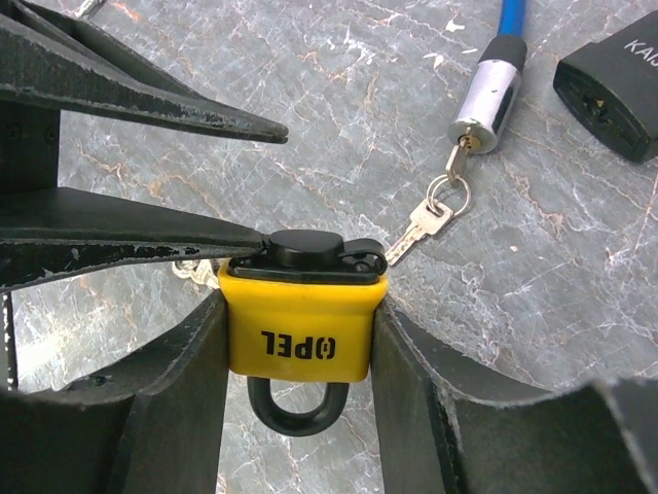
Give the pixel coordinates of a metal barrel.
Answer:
(487, 103)

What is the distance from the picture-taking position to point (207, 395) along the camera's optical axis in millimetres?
103

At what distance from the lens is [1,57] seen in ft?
0.253

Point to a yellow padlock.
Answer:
(297, 321)

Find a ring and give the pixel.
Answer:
(468,193)

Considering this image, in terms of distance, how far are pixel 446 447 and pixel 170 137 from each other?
0.983ft

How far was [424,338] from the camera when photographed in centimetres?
10.3

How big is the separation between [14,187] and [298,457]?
161 millimetres

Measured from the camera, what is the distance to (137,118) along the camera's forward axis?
4.01 inches

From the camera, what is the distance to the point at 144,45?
1.191 feet

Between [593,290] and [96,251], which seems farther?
[593,290]

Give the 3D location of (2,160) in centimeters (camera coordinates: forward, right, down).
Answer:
(12.4, -9.6, -2.5)

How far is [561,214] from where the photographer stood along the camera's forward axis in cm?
20.9

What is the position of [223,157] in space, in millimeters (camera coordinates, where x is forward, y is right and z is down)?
(288, -69, -58)

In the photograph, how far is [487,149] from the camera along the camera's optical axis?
22.1cm

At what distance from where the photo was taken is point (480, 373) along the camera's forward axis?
0.083 m

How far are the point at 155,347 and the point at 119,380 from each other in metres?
0.020

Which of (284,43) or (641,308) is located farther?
(284,43)

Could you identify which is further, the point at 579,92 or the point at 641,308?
the point at 579,92

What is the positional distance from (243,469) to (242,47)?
27.6cm
